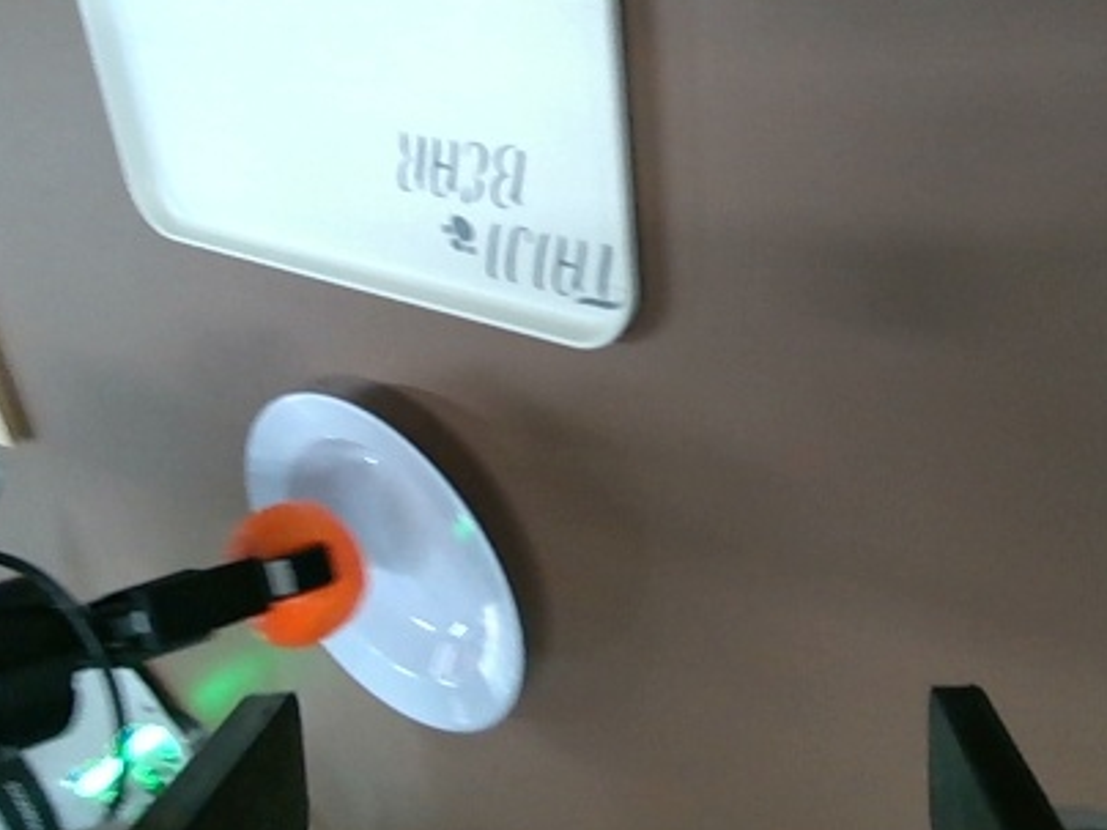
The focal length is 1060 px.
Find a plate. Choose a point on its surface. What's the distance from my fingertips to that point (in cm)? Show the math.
Where the fingertips would meet: at (619, 702), depth ≈ 16.4 cm
Plate: at (428, 642), depth ≈ 63.2 cm
Forward = object depth − fingertip depth = 63.2 − 16.4 = 46.8 cm
Right of the fingertips ≈ -14.4 cm
Down from the fingertips ≈ 13.5 cm
Total distance = √(forward² + right² + down²) = √(46.8² + (-14.4)² + 13.5²) = 50.8 cm
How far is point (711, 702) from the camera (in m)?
0.532
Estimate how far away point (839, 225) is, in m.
0.389
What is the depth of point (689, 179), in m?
0.420
